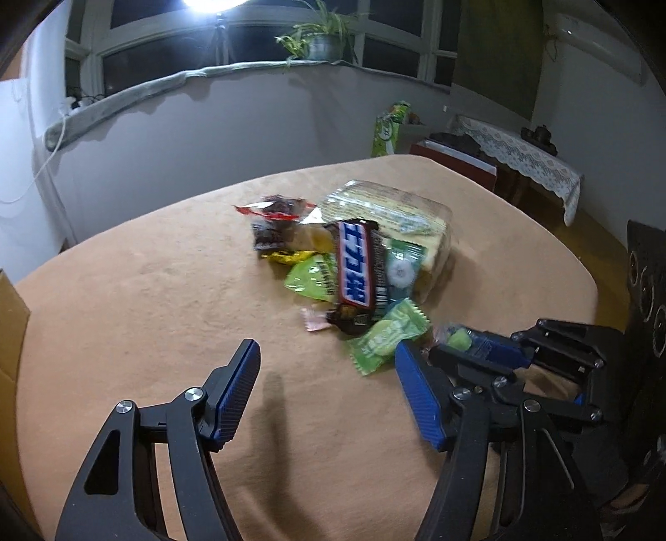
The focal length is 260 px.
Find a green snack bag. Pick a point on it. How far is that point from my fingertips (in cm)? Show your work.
Where the fingertips would meet: pixel (327, 343), depth ~ 13.1 cm
Green snack bag: pixel (406, 322), depth ~ 13.9 cm
Ahead = object depth - fingertip depth = 13.9 - 13.1 = 0.8 cm
Right of the fingertips ~ 4.5 cm
Down from the fingertips ~ -0.9 cm
Distance = sqrt(ahead**2 + right**2 + down**2) = sqrt(0.8**2 + 4.5**2 + (-0.9)**2) = 4.7 cm
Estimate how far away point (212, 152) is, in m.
0.599
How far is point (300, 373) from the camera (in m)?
0.139
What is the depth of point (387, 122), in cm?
80.2
